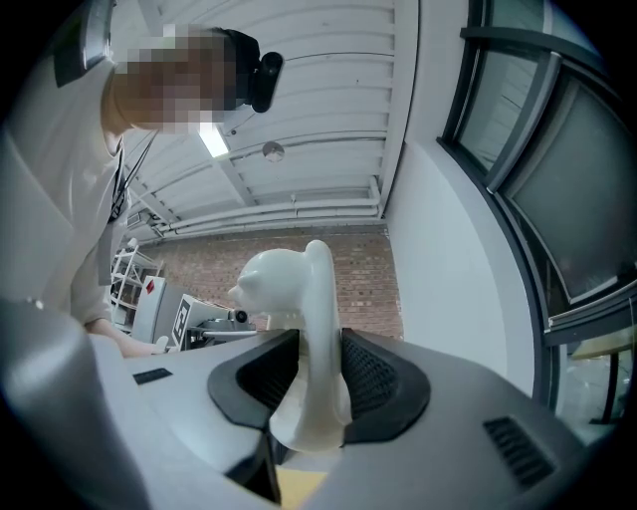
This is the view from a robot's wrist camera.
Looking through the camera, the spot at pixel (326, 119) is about 1.152 metres away.
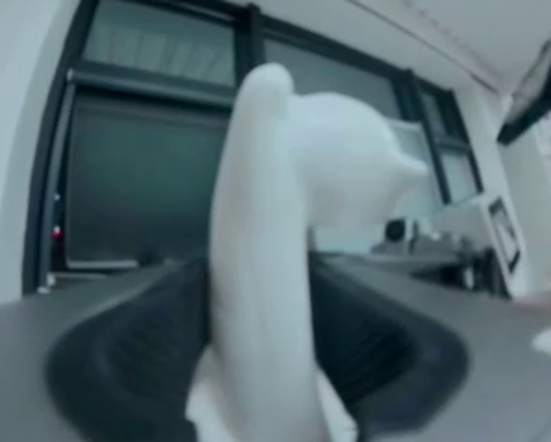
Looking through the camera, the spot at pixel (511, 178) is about 2.444 metres away.
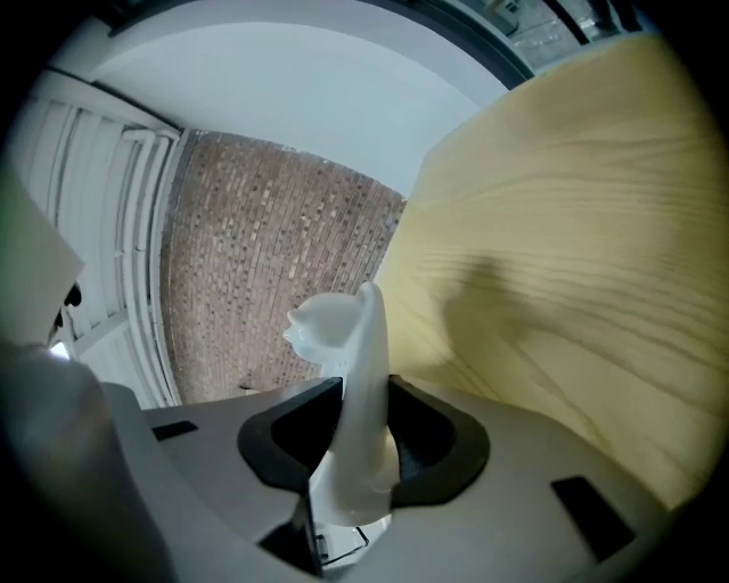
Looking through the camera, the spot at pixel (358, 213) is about 1.445 metres away.
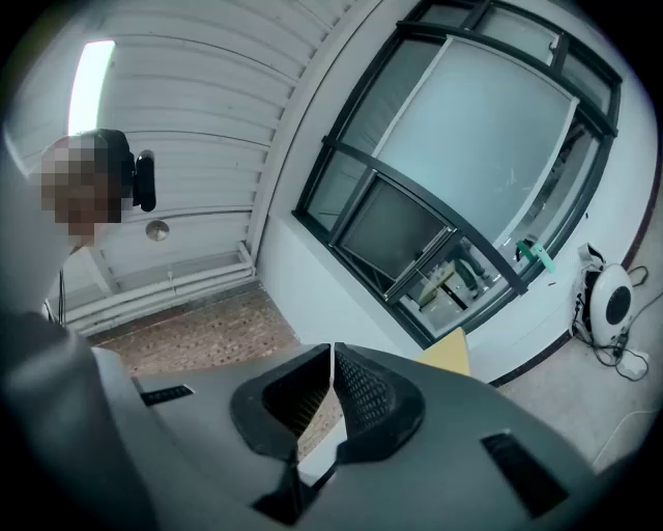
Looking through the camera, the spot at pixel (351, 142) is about 1.425 metres away.
